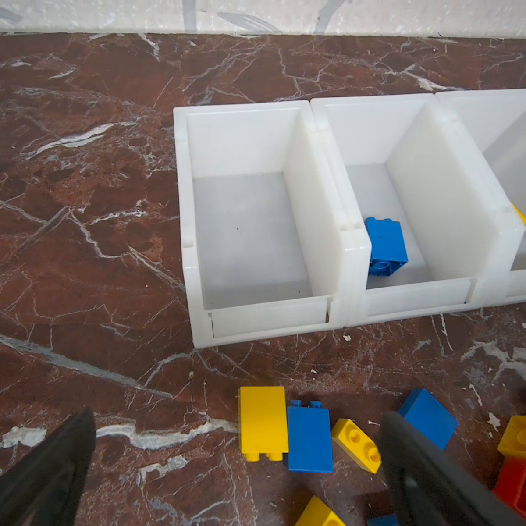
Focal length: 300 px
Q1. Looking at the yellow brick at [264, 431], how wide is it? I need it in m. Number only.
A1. 0.033

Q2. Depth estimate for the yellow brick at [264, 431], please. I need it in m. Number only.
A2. 0.199

